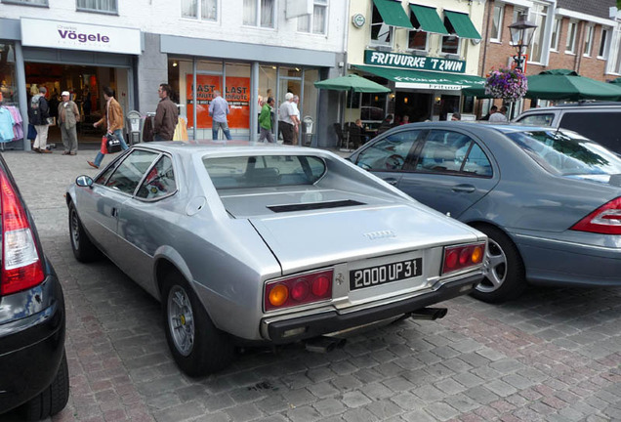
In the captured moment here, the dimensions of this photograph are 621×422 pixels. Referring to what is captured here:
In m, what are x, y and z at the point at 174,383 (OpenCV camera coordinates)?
(-0.84, 1.06, 3.14)

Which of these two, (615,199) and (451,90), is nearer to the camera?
(615,199)

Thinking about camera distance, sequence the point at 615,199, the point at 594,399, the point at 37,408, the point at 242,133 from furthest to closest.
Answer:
1. the point at 242,133
2. the point at 615,199
3. the point at 594,399
4. the point at 37,408

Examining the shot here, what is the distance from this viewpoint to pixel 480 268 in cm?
349

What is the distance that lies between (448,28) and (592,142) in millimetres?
19158

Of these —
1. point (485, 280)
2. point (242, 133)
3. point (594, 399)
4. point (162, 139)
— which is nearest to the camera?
point (594, 399)

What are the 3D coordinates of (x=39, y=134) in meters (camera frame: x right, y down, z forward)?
(-7.86, -2.22, 14.75)

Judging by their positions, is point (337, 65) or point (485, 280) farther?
point (337, 65)

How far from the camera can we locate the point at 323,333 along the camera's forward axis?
279 cm

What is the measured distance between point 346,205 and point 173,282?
4.27ft

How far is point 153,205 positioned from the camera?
3586mm

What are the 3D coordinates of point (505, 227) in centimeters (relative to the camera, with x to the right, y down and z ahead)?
(168, 14, 438)

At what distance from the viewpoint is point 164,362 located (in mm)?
3396

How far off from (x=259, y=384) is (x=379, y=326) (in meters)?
0.83

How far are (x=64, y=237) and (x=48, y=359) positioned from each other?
4.42 meters

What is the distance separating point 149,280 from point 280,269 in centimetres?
143

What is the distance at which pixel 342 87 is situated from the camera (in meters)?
17.8

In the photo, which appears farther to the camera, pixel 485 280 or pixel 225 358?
pixel 485 280

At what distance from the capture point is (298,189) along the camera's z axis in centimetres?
420

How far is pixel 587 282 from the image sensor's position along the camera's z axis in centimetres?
398

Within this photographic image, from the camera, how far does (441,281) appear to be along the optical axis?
324 centimetres

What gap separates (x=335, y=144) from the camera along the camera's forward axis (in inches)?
818

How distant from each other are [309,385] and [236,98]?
16.8 metres
